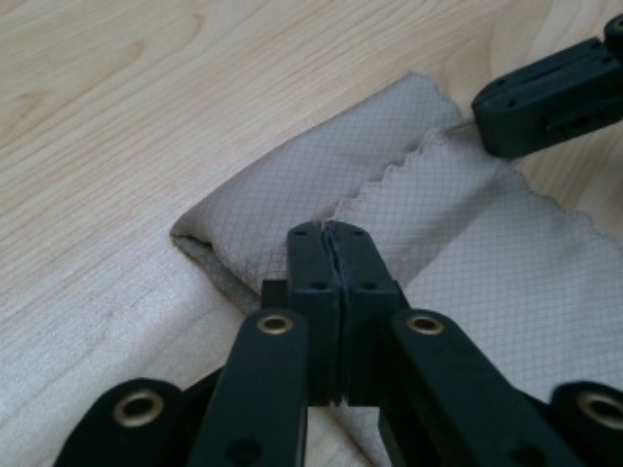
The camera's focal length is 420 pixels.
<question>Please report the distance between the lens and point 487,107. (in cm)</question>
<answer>14.2</answer>
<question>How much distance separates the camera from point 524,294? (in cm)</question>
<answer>14.6</answer>
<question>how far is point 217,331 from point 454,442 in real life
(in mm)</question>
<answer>89</answer>
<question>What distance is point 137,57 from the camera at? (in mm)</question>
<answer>173</answer>
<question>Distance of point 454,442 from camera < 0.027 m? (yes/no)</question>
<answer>no</answer>
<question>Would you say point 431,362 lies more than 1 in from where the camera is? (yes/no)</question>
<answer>yes</answer>
